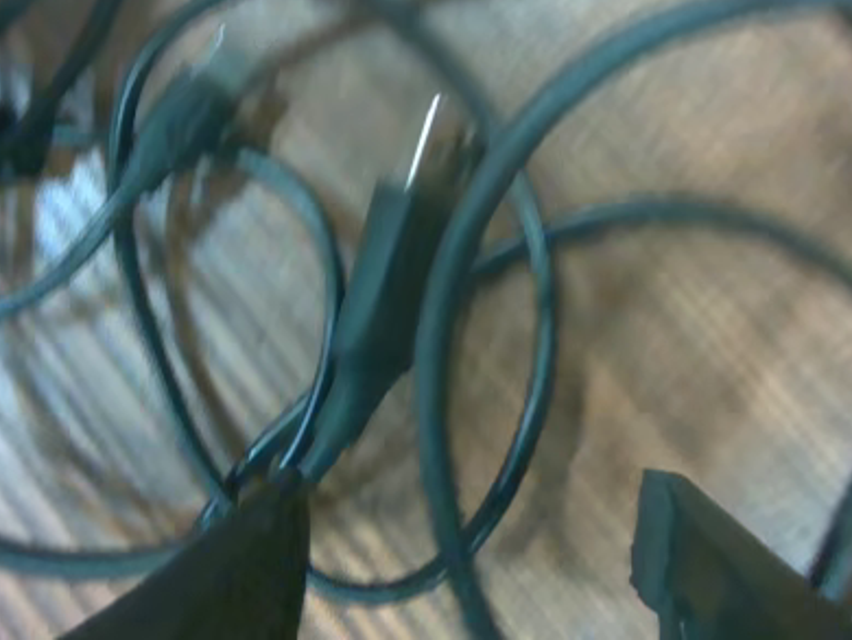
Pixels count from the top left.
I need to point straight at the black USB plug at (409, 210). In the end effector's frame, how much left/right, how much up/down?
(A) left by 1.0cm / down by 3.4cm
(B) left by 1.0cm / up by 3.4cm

(B)

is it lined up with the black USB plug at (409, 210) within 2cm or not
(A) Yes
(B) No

(B)

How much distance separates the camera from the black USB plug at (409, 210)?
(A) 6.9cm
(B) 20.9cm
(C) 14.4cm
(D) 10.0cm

(D)

